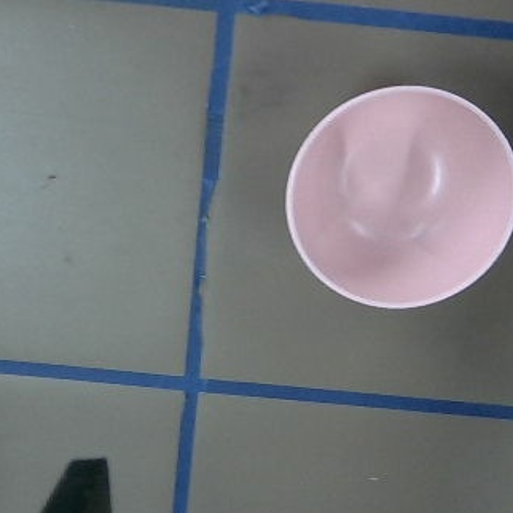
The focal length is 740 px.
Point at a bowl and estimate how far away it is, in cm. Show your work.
Position in the image: (405, 180)
Edge pixels: (403, 86), (403, 306)
Span in pixels = 306 − 86 = 220 px
True span ≈ 11.7 cm
Depth = focal length × true span / span in pixels = 740 × 11.7 / 220 = 39.4 cm
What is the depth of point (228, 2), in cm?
40.4
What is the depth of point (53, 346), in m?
0.47
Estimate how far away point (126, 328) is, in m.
0.46
